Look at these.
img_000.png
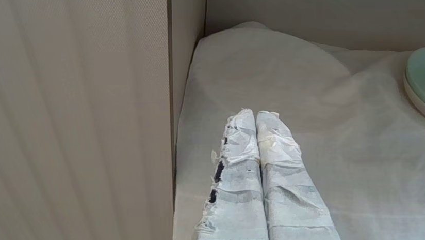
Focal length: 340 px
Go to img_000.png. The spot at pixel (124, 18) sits 254 mm from the camera.
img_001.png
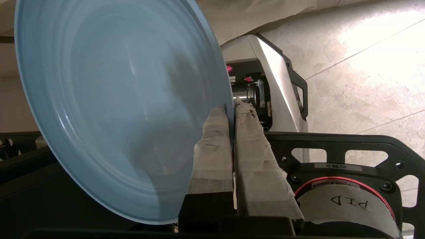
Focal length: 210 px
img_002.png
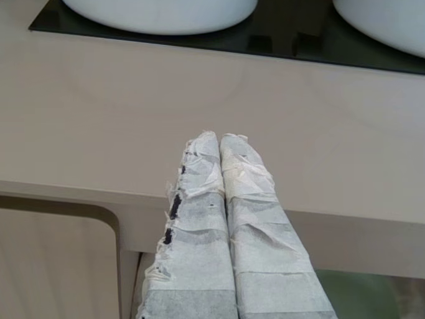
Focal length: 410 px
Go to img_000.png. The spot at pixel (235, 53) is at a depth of 502 mm.
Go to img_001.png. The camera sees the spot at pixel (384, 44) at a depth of 833 mm.
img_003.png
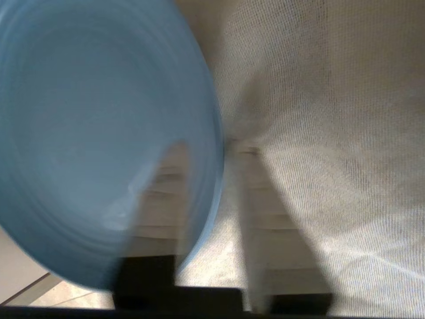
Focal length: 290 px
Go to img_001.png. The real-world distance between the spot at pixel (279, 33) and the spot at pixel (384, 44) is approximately 412 mm.
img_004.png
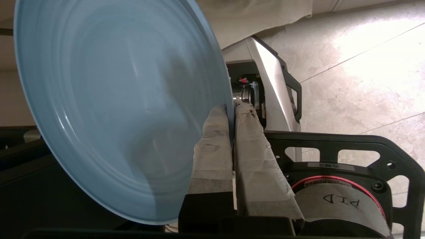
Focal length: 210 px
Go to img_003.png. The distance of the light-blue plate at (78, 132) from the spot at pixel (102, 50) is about 59 mm.
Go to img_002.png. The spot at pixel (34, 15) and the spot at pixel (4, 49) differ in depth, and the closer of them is the spot at pixel (4, 49).
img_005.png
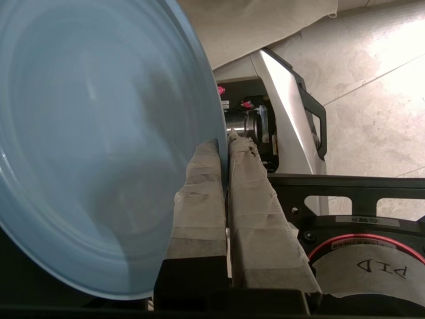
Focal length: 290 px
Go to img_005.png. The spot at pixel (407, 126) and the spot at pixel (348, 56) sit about 296 mm from each other.
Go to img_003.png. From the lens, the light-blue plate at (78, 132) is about 187 mm away.
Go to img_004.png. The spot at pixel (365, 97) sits 916 mm from the camera.
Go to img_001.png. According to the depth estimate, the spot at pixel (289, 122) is 843 mm from the camera.
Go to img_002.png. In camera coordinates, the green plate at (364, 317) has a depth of 754 mm.
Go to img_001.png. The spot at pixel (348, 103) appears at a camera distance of 950 mm.
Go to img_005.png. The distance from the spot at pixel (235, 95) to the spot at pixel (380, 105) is 485 mm.
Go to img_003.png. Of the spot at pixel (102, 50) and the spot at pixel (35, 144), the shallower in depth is the spot at pixel (102, 50).
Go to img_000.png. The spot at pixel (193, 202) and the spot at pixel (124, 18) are 209 mm apart.
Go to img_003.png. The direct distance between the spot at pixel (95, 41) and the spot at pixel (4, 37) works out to 62 mm.
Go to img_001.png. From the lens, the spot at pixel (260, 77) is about 837 mm away.
